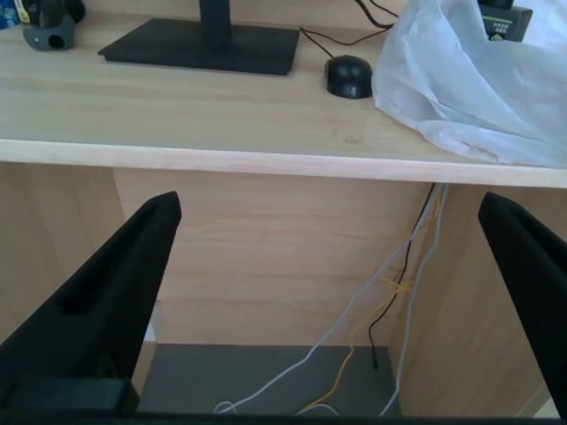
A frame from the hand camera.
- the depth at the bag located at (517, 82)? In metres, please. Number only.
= 0.268
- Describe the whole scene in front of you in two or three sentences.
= A light wooden desk holds a black monitor stand, a black computer mouse and a pale plastic bag, with part of a dark object at the far left. Below the desktop, white, yellow and black cables hang down towards a dark grey floor. Two black gripper fingers reach in from the left and right sides.
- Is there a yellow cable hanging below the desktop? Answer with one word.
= Yes
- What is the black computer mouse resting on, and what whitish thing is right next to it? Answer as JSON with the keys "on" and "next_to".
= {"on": "wooden desk", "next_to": "plastic bag"}
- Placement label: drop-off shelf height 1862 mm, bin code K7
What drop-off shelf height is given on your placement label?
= The drop-off shelf height on the label is 1862 mm.
